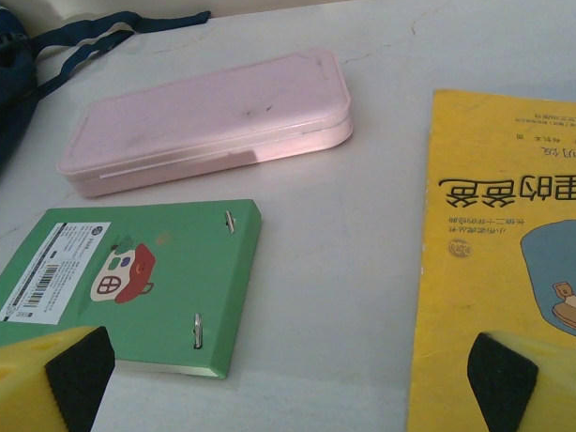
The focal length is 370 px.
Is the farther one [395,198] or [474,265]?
[395,198]

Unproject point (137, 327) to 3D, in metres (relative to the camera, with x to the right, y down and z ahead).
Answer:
(-0.071, 0.052, 0.171)

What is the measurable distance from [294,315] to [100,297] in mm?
99

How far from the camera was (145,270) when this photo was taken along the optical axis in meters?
0.189

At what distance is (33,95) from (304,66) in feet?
0.973

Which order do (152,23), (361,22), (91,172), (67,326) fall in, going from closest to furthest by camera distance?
(67,326) → (91,172) → (361,22) → (152,23)

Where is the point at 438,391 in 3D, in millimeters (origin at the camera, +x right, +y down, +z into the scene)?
(54, 62, 131)

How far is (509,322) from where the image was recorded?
14.0 cm

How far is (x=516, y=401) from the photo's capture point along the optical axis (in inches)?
3.02

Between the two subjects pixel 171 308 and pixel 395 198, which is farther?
pixel 395 198

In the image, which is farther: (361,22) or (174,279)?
(361,22)

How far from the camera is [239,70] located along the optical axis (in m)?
0.274

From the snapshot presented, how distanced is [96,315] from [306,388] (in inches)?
4.24

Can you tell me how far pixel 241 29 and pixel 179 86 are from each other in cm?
15.3

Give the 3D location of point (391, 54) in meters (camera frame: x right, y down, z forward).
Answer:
(0.085, -0.133, 0.301)

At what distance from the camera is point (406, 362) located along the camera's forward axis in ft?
0.496

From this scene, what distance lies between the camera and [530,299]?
0.144 meters

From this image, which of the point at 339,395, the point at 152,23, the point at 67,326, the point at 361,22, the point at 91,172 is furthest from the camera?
the point at 152,23

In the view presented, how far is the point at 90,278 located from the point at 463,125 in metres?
0.219

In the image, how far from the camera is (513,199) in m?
0.172

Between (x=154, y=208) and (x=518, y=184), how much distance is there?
19.5 cm

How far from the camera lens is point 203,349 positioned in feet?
0.522

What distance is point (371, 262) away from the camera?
0.606 ft
